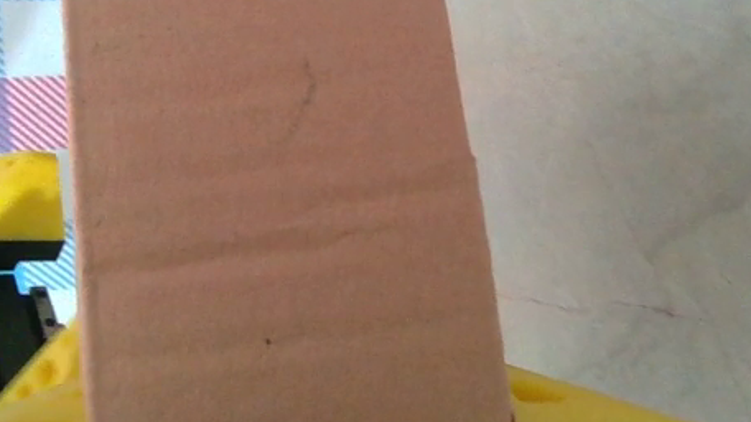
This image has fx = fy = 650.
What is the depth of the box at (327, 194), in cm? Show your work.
Physical span ≈ 4.1 cm
Endpoints: (76, 222), (476, 179)
Apparent span = √((476 − 76)² + (222 − 179)²) = 402 px
Distance = focal length × physical span / apparent span = 650 × 4.1 / 402 = 6.6 cm
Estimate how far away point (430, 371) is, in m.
0.064
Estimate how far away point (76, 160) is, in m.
0.067
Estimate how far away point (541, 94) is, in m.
0.239
